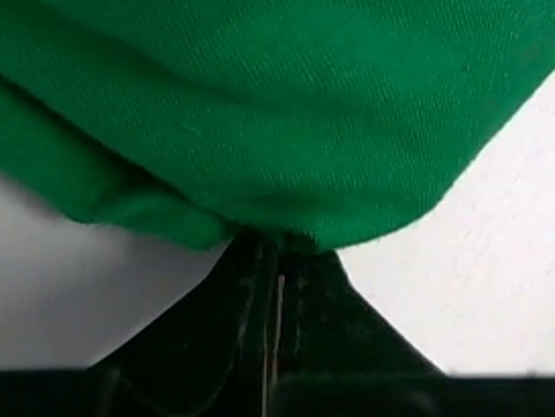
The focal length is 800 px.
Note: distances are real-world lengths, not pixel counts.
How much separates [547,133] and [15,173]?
0.14 meters

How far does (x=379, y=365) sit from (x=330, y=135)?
4.1 cm

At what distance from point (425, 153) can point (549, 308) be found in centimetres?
13.8

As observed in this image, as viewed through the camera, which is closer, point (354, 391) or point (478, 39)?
point (354, 391)

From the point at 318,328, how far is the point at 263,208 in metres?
0.03

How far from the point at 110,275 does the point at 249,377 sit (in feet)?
0.20

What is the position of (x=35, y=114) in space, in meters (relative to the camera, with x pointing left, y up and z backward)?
(0.033, 0.013, -0.110)

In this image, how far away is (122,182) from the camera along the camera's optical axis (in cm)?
12.1

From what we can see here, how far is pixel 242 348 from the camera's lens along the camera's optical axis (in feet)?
0.29

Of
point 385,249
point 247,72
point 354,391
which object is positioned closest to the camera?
point 354,391

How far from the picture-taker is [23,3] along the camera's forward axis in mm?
91

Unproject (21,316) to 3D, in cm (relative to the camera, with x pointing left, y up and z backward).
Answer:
(4.0, -1.6, -12.7)

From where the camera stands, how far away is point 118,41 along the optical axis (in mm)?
96

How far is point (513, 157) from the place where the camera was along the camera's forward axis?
0.636 ft

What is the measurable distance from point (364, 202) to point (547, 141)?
0.318 ft

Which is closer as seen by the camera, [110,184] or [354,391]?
[354,391]

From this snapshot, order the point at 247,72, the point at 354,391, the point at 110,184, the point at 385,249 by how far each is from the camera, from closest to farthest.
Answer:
the point at 354,391 < the point at 247,72 < the point at 110,184 < the point at 385,249

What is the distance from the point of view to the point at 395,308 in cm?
19.0

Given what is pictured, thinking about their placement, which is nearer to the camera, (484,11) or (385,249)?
(484,11)

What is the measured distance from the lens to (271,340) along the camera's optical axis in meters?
0.09

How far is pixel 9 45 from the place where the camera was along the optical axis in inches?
3.78

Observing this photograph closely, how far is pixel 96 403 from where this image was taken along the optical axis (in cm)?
3.9

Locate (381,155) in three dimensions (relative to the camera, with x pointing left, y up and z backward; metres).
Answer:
(-0.015, 0.008, -0.117)
